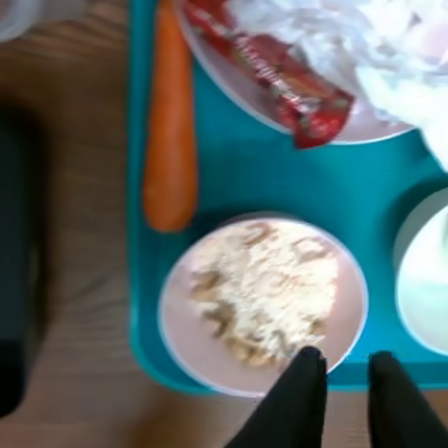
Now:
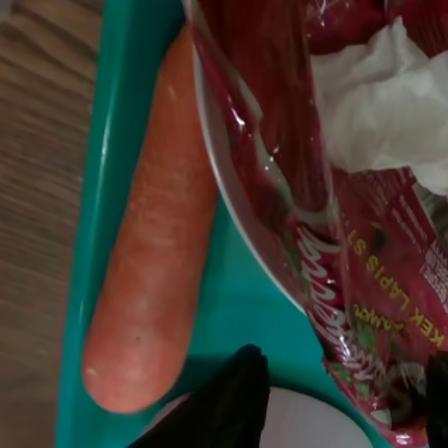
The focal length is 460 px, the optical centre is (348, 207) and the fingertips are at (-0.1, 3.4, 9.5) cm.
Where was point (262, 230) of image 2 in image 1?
[224, 61]
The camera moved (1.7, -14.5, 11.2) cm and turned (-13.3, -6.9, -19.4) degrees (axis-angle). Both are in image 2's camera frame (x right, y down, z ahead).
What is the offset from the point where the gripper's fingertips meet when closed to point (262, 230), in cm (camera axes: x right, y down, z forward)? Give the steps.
Match in image 1: (224, 61)
Lens distortion: small
With the camera's turn undone = (224, 61) rotated by (13.3, 6.9, 19.4) degrees = (349, -91)
Shift in y = -91 - 230 = -321 px
Pixels from centre = -91 - 207 = -298 px
Depth = (focal length * move down - pixels from centre * move ahead) / shift = (460 * (-14.5) - (-298) * 11.2) / (-321) = (-6670 - (-3337.6)) / (-321) = -3332.4 / (-321) = 10.4 cm
Right of the camera = (x - centre x) * depth / focal length = (262 - 348) * 10.4 / 460 = -1.9 cm
Down from the camera = (y - centre y) * depth / focal length = (230 - 207) * 10.4 / 460 = 0.5 cm
From the fingertips = (right, down, depth) - fingertips = (-1.9, 0.5, 10.4) - (-0.1, 3.4, 9.5) = (-1.8, -2.9, 0.9) cm
Would the fingertips close on that exact spot? no
